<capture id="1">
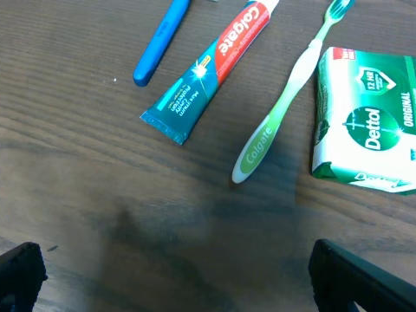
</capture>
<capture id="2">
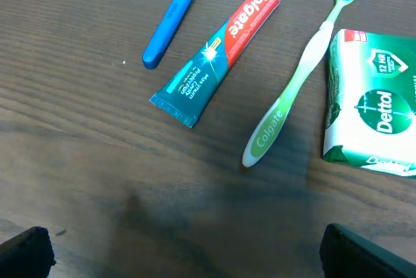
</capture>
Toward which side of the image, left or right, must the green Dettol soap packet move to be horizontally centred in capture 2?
Left.
